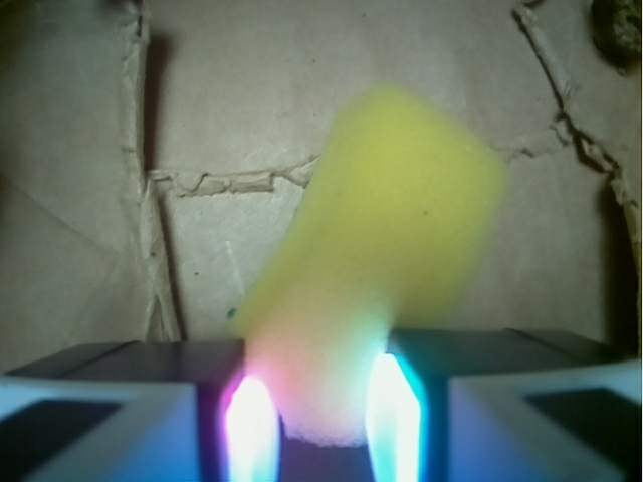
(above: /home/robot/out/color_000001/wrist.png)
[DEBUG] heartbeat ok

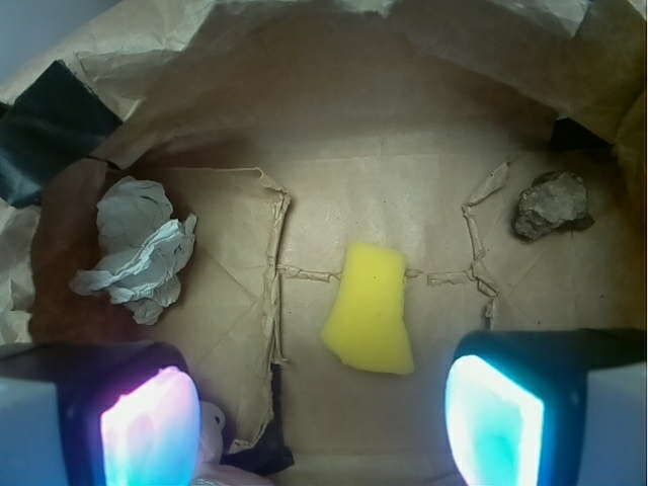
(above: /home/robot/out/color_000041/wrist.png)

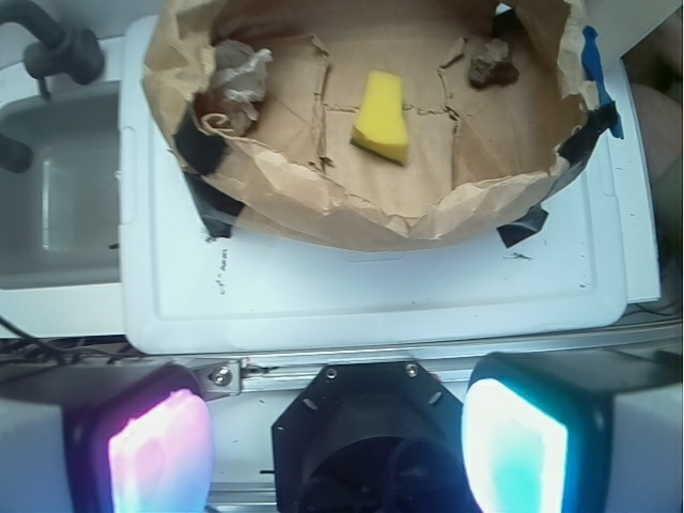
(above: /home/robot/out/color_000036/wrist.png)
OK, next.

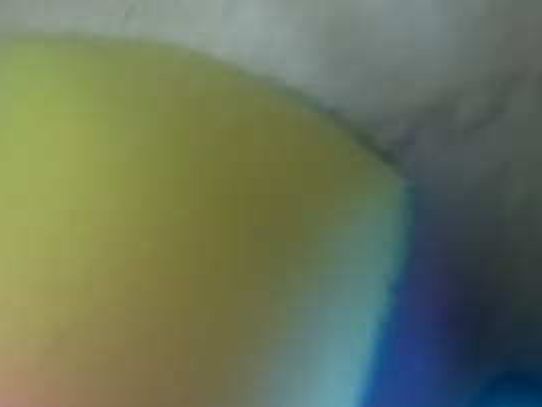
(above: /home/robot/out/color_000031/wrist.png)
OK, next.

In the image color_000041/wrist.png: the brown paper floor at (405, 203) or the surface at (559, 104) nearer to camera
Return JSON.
{"estimate": "surface at (559, 104)"}
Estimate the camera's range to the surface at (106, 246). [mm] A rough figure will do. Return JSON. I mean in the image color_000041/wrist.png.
{"estimate_mm": 144}
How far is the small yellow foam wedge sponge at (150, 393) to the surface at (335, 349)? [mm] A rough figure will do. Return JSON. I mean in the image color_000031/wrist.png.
{"estimate_mm": 21}
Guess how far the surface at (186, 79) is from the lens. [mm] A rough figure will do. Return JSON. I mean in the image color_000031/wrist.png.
{"estimate_mm": 72}
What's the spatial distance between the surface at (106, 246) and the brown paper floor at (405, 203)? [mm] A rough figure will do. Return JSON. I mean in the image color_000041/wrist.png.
{"estimate_mm": 145}
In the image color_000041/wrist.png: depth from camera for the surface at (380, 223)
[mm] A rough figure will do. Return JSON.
{"estimate_mm": 176}
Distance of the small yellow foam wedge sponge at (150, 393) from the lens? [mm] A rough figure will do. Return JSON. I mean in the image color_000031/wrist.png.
{"estimate_mm": 71}
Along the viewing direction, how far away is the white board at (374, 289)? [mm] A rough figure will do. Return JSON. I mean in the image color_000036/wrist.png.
{"estimate_mm": 277}
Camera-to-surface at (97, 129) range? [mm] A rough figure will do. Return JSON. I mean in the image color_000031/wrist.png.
{"estimate_mm": 71}
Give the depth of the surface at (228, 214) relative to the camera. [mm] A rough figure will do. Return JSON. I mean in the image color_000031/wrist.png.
{"estimate_mm": 71}
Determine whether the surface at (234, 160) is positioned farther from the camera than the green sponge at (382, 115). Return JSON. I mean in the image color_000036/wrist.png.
{"estimate": false}
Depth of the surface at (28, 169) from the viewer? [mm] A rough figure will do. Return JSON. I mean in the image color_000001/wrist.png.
{"estimate_mm": 75}
